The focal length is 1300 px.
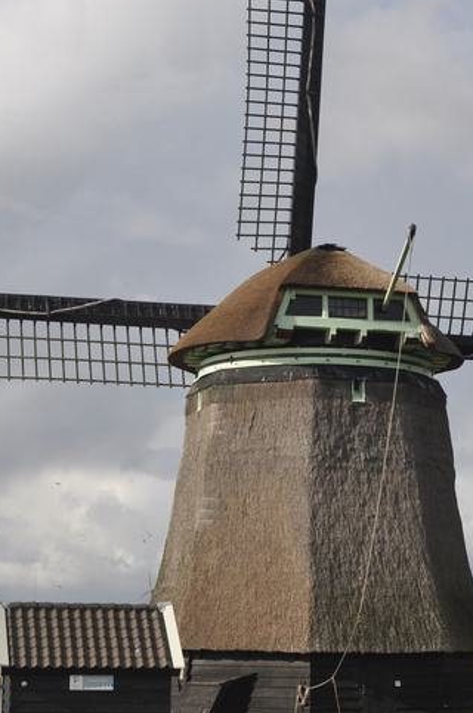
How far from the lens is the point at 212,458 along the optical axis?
3312 cm

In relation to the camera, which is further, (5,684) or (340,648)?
(340,648)

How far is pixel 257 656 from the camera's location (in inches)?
1208

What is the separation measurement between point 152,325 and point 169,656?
590 inches

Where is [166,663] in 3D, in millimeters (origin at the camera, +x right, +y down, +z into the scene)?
(-1361, 5980, 25137)

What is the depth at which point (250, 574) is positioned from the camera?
103 feet

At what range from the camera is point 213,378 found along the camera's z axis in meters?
34.4

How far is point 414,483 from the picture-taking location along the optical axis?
32.3m

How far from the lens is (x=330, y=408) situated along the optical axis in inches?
1271

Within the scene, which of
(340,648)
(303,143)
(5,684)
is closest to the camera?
(5,684)

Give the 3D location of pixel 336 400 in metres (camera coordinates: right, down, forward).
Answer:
(2.50, 1.12, 32.35)

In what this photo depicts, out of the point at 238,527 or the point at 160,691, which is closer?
the point at 160,691

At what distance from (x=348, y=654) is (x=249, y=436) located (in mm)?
6065

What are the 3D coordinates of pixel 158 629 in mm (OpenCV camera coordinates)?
(-1545, 5465, 25842)

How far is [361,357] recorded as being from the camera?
108ft

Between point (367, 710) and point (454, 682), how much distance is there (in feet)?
9.08

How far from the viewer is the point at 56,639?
25114 millimetres

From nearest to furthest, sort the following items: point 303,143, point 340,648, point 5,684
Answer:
point 5,684
point 340,648
point 303,143

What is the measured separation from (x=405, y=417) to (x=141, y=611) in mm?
9845

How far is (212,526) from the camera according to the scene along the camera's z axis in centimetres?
3240

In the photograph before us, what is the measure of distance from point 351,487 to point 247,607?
12.6 ft

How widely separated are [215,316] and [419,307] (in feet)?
18.0

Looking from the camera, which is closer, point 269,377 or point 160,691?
point 160,691
